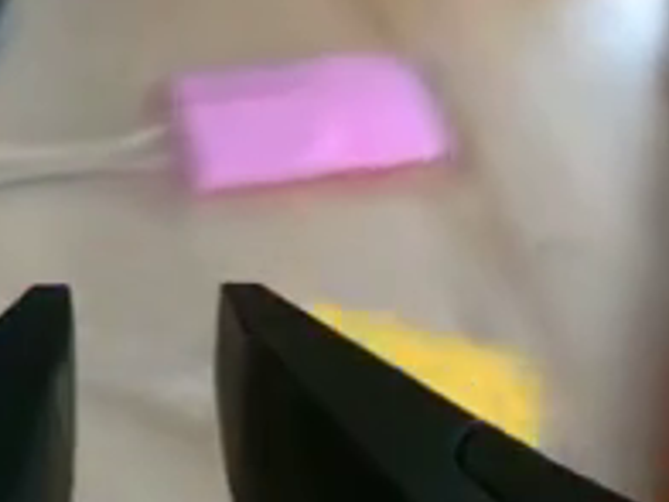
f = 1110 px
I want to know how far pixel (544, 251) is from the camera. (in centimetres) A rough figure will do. I'd say 26 centimetres.
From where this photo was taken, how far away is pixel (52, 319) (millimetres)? Estimated at 95 millimetres.
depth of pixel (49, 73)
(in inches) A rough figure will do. Roughly 9 inches from the viewpoint.
